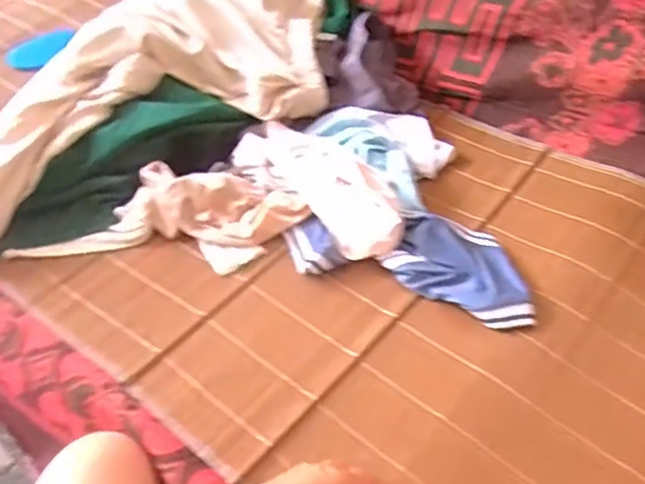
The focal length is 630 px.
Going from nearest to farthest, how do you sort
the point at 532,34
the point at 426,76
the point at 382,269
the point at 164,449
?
the point at 164,449 < the point at 382,269 < the point at 532,34 < the point at 426,76

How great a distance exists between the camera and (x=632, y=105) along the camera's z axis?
2.444ft

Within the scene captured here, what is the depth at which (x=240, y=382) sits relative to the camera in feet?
1.999

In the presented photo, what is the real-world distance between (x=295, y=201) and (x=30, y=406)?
0.367 metres

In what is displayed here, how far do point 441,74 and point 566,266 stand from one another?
0.352 meters

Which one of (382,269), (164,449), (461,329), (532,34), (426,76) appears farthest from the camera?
(426,76)

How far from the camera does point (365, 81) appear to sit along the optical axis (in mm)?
853

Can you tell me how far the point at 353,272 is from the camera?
27.96 inches

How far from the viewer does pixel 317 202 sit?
760 millimetres

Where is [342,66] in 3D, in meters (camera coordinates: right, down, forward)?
(0.028, -0.246, 0.876)

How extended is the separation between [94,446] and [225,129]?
440 millimetres

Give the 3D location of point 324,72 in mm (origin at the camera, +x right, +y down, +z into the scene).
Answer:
(3, -237, 877)

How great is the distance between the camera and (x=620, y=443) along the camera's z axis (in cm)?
55.7

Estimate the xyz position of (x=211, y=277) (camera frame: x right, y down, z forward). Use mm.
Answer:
(-126, 40, 708)

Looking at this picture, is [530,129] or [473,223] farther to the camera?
[530,129]

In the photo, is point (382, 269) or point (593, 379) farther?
point (382, 269)

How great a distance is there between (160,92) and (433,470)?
1.944 feet

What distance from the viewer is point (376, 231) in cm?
70.6

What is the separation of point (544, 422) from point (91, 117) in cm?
63.8

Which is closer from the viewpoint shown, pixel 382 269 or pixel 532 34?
pixel 382 269

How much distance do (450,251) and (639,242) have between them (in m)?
0.218

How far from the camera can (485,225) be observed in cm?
75.1

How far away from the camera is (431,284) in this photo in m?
0.678
